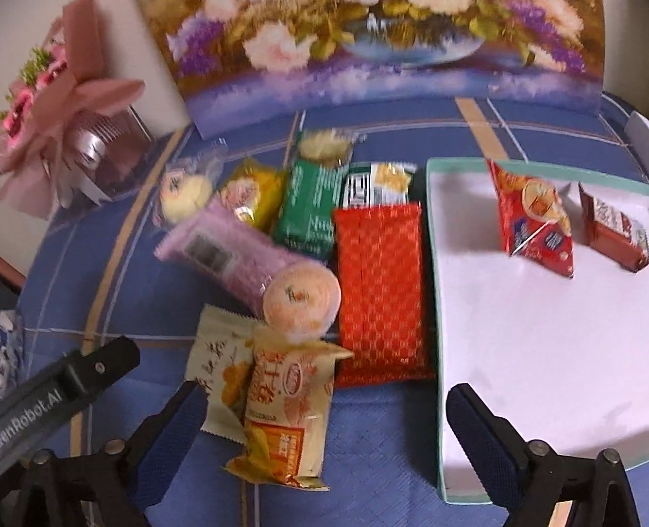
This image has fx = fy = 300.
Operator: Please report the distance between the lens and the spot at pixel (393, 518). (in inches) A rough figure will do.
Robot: 5 in
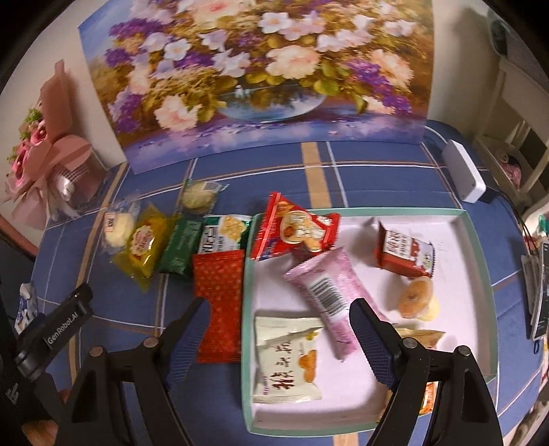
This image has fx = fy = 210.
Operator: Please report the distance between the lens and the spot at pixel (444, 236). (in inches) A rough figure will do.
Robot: 9 in
